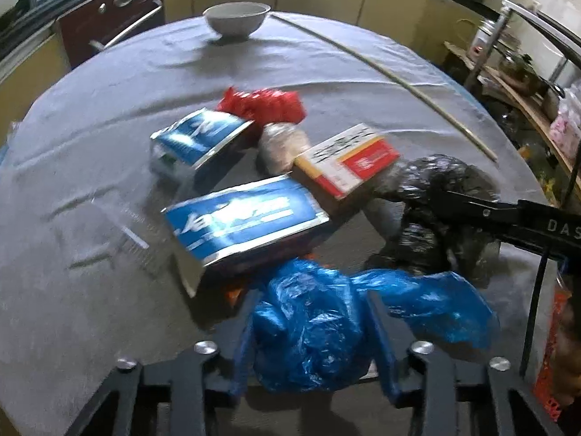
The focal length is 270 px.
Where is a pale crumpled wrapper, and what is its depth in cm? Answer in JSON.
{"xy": [282, 145], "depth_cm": 20.7}
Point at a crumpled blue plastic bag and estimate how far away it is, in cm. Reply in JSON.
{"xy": [311, 334], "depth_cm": 10.1}
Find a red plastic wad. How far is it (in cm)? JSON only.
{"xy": [263, 103], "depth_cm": 22.6}
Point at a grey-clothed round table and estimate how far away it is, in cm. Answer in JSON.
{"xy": [91, 154], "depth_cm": 21.5}
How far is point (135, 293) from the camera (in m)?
0.16
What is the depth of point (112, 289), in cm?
16.0
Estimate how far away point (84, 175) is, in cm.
20.2
